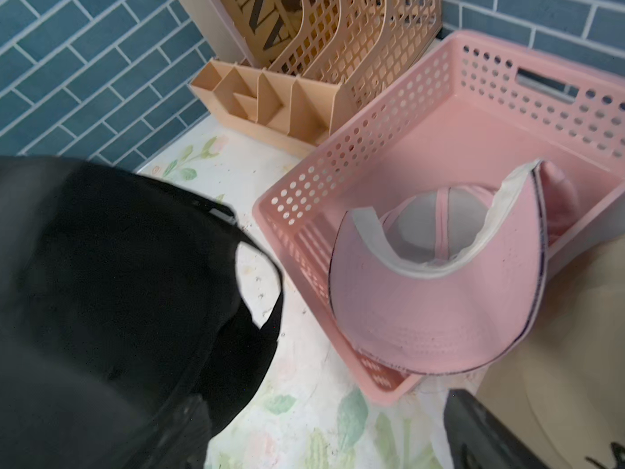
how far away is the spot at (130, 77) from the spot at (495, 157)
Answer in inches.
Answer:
27.8 inches.
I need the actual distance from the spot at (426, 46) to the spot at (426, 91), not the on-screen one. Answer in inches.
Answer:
6.4 inches.
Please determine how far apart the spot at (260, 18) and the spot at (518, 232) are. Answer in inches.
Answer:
19.2 inches.
